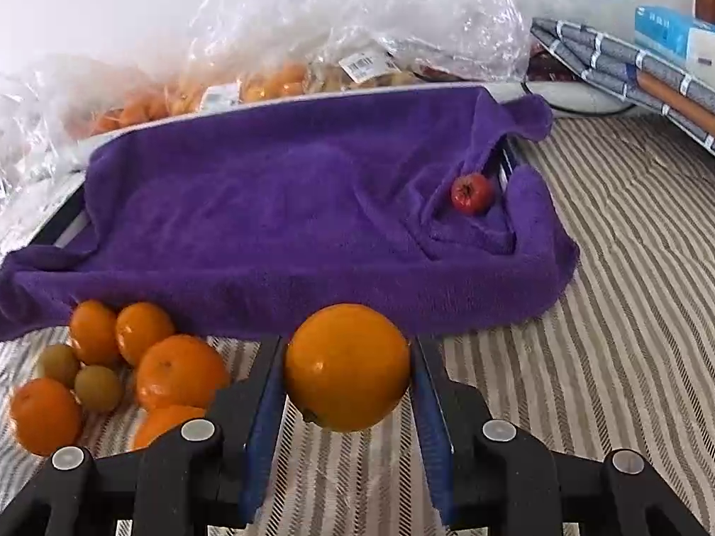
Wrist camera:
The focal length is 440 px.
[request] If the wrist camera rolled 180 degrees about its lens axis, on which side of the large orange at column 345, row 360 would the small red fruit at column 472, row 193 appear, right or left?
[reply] left
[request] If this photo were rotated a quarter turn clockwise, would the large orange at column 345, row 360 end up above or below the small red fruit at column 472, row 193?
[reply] above
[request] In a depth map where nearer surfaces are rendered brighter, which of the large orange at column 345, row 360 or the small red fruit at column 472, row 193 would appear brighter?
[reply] the large orange
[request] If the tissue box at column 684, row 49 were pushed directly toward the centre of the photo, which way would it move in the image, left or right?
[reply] left
